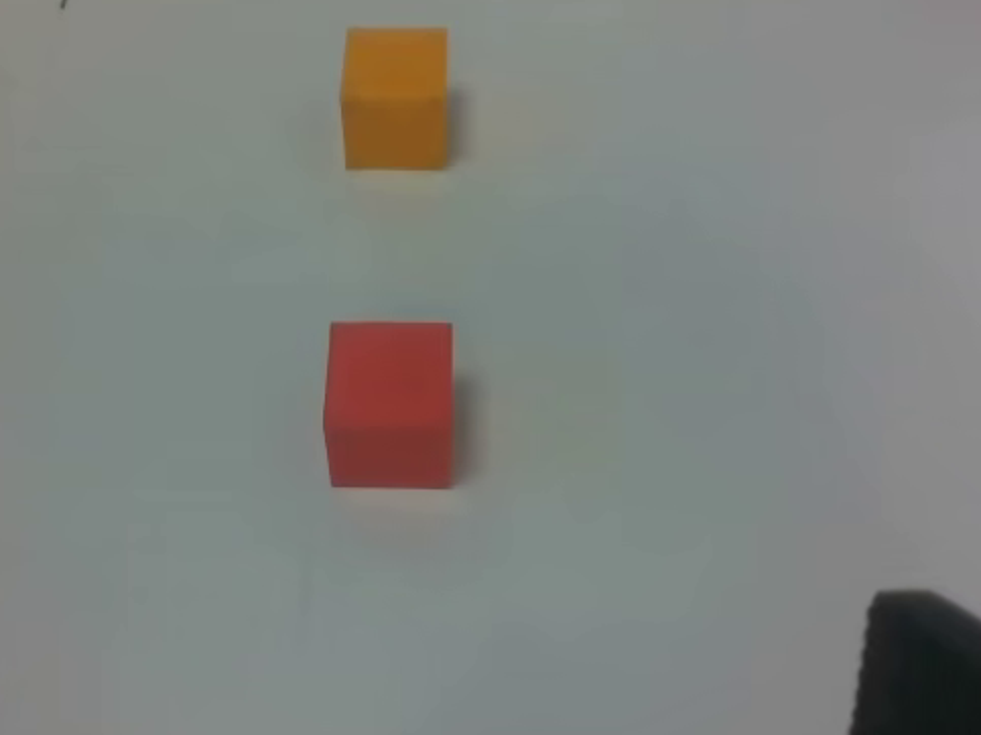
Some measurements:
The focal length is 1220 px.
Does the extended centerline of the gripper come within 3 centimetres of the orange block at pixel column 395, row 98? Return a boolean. True
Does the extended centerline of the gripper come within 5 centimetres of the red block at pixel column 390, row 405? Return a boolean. False
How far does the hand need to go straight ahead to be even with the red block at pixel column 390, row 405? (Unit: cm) I'd say 25.6 centimetres.
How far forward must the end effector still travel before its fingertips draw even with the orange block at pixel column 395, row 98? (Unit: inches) 15.0 inches along the approach axis.
